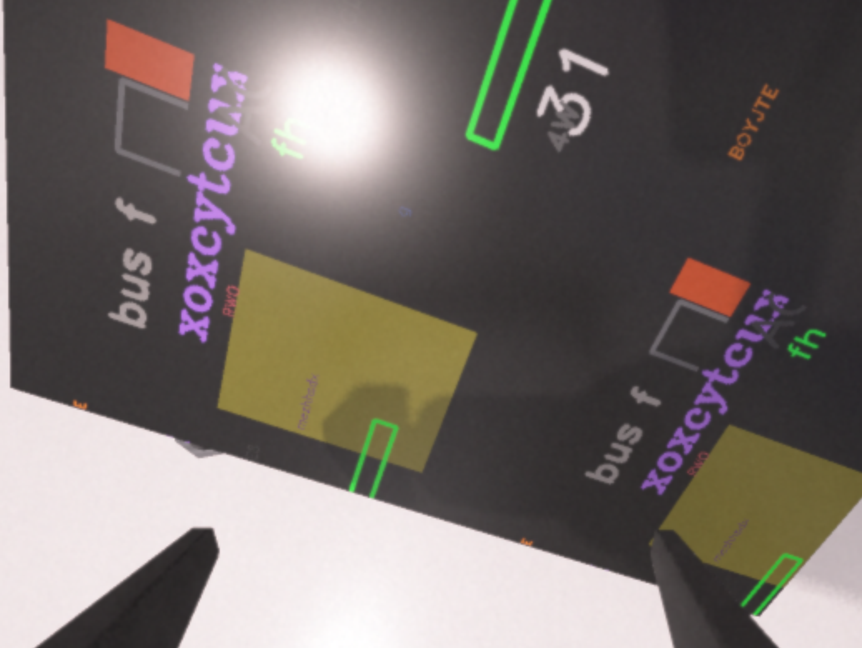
How far does the TCP still need to travel forward to reach the level of the book? Round it. 5 cm
Give me the range from the camera to the spot at <381, 270>. Round it. 14 cm
Is the arm lined up on the book, give or take 4 cm? Write 1 for yes and 0 for no. 0
Which one, up or down in the camera frame, makes the tool point straight at the spot at <381, 270>? up
